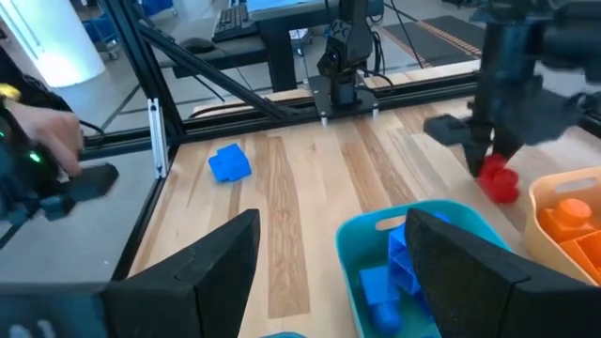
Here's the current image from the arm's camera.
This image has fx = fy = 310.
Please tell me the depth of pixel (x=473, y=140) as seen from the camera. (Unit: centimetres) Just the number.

39

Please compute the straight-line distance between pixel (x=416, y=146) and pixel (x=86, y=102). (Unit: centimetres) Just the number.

367

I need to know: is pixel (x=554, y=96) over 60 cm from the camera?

no

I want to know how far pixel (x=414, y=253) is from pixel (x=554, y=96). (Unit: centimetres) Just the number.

37

